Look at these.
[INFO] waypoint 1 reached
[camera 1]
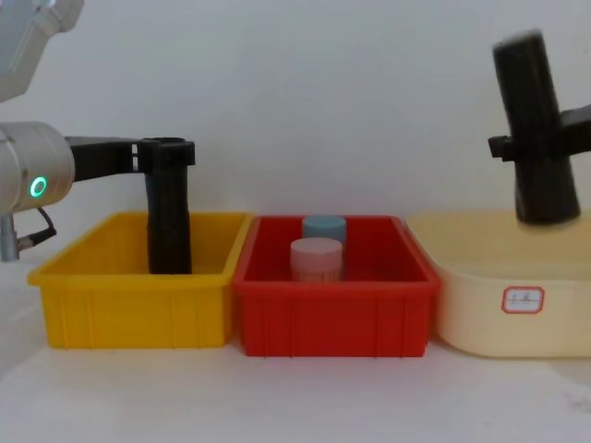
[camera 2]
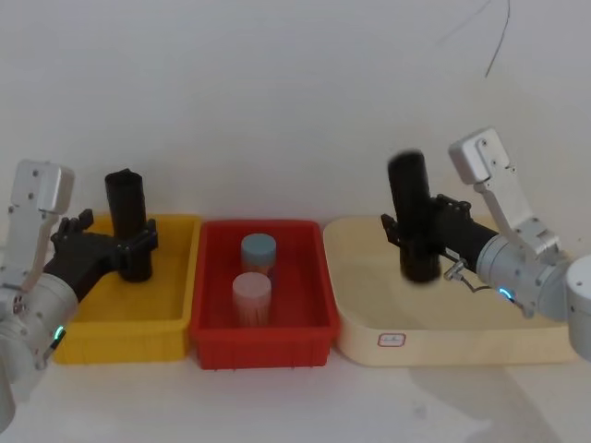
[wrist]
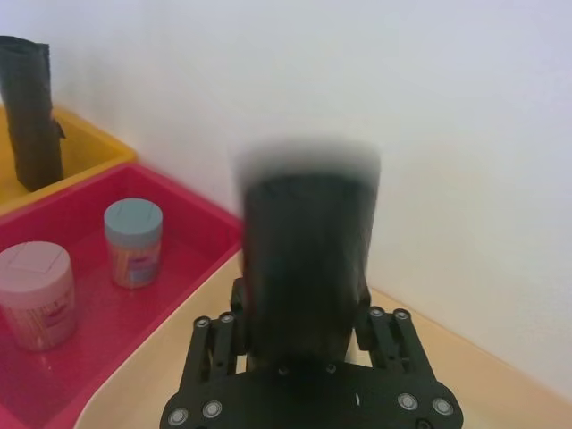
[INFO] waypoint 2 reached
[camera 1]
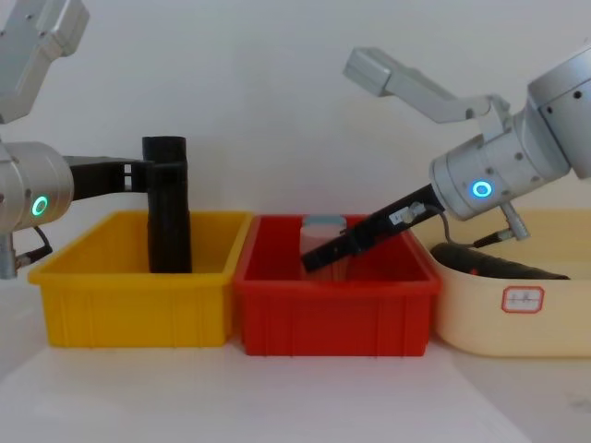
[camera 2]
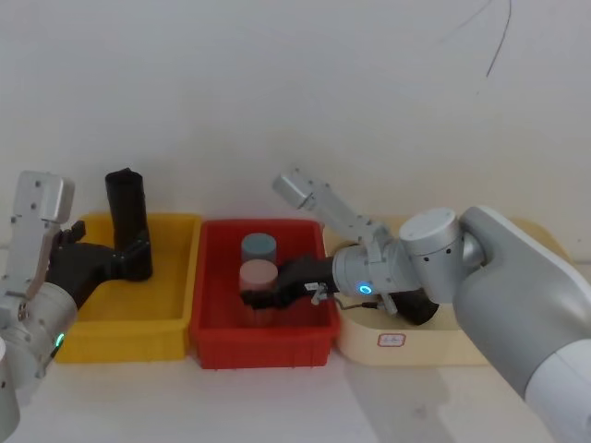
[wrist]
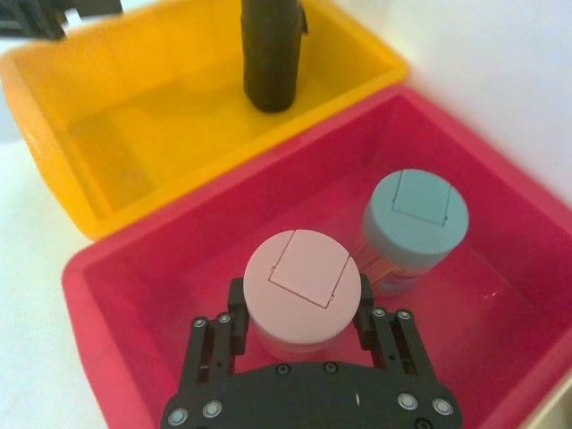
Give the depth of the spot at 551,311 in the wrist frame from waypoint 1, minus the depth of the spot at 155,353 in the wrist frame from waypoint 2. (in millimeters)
54mm

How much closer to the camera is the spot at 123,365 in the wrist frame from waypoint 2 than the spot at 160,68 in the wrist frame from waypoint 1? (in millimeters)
201mm

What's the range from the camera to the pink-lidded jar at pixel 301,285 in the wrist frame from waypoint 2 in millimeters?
143mm

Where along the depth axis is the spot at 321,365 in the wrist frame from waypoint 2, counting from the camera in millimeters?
107mm

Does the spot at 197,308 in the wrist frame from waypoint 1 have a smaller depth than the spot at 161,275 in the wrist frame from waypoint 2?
no

